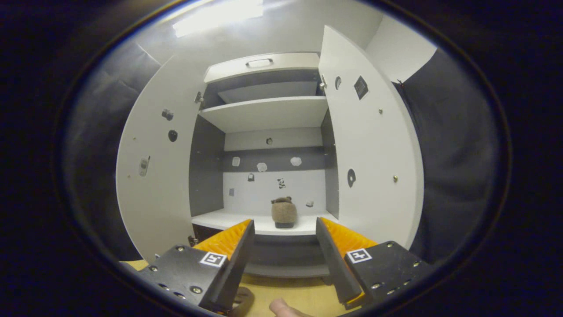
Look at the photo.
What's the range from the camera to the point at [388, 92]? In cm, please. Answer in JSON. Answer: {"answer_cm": 11.2}
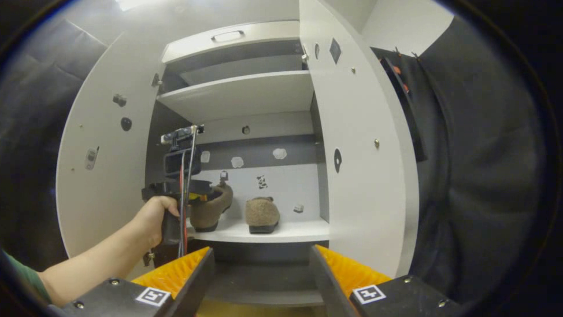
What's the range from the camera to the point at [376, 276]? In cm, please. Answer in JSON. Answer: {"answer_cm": 8.3}
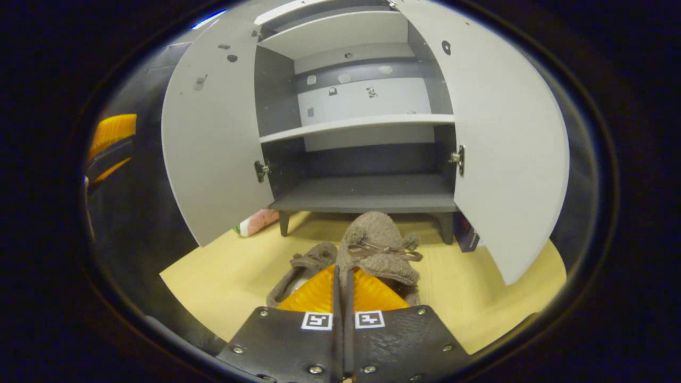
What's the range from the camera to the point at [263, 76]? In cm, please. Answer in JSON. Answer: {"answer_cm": 35.7}
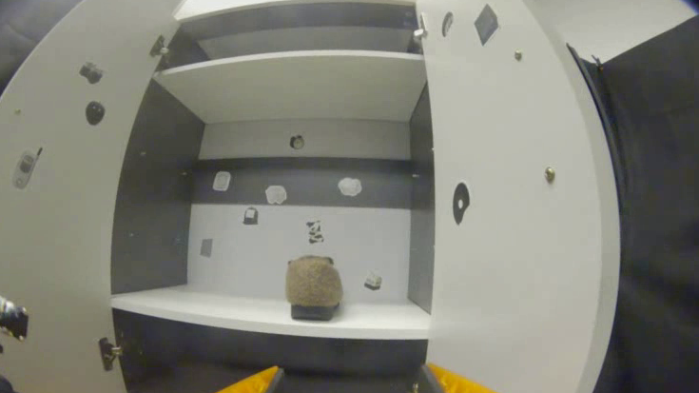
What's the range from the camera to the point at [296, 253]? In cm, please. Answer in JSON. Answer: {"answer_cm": 61.1}
